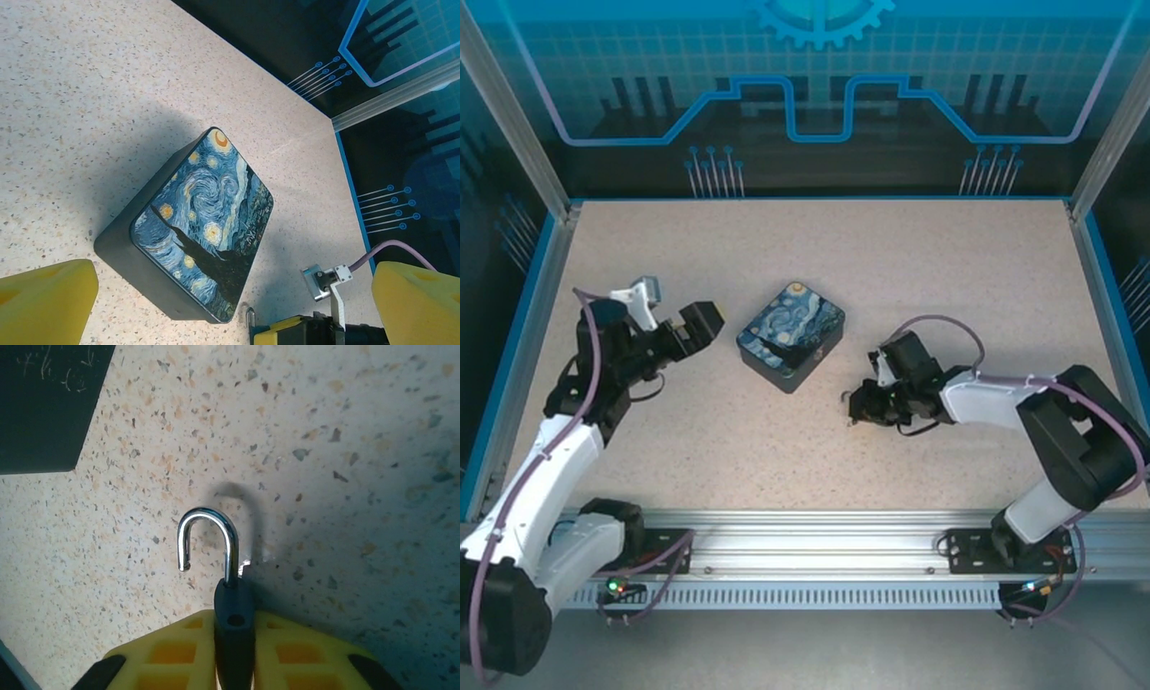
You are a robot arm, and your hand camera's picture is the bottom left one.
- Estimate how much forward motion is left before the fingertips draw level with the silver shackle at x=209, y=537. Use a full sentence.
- The approach depth from the fingertips to the silver shackle at x=209, y=537 is about 2cm.
